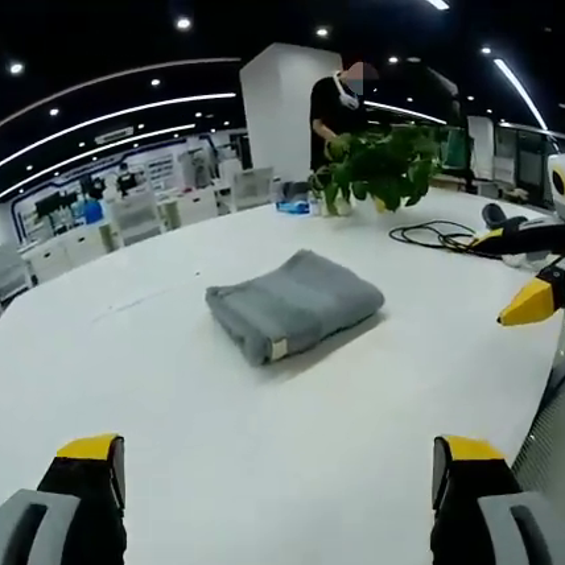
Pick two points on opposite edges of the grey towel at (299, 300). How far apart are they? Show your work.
Real size ≈ 18.7 cm
Edge pixels: (227, 331), (358, 277)
Size in the image = √((358 - 227)² + (331 - 277)²) = 142 px
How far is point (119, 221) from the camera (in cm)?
226.3
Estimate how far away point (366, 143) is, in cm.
64.2
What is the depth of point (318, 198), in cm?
87.9
